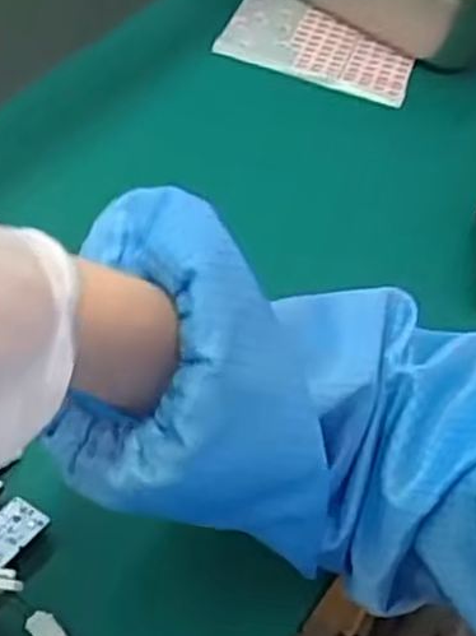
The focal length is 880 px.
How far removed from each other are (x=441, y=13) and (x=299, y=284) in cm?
24.9

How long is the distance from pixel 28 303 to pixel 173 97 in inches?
21.32

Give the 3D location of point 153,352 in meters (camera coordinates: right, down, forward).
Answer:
(-0.029, 0.012, 0.297)

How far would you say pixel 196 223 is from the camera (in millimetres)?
299

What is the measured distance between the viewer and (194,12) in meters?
0.751

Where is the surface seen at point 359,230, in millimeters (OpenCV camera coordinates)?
(104, -76, 795)

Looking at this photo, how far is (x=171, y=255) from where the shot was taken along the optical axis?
29.1 centimetres

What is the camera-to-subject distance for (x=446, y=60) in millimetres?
770

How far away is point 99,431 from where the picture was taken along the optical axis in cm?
30.6

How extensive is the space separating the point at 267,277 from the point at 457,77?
0.228 m

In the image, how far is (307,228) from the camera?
2.623 ft

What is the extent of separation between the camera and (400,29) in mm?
769

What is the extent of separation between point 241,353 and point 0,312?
0.299 feet

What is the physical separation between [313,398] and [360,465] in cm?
5.1

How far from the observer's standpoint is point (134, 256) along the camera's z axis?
1.023ft

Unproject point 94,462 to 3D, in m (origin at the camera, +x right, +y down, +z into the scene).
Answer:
(-0.050, 0.050, 0.300)

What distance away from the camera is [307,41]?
30.80 inches
